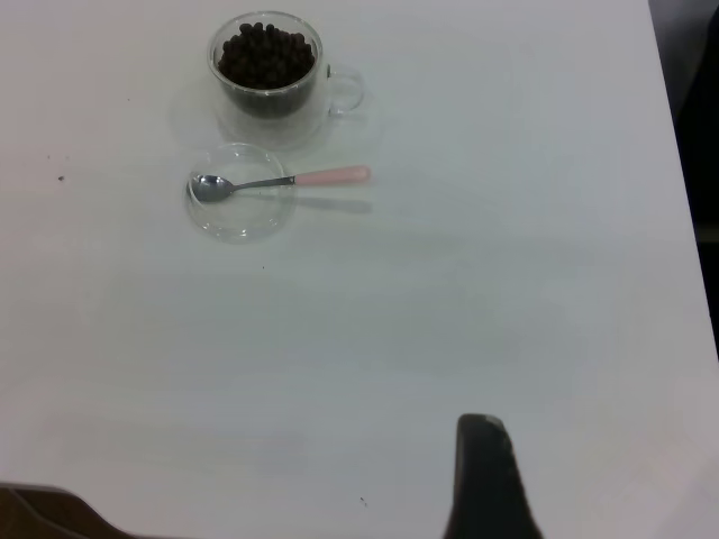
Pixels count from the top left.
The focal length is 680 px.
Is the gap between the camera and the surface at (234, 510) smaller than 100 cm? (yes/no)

Yes.

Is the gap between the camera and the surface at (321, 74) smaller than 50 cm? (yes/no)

No.

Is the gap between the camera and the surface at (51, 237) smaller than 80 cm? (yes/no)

Yes.

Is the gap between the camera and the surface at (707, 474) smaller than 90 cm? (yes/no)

Yes.

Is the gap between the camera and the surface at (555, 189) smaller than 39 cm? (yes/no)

No.

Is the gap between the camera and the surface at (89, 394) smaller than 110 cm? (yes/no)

Yes.

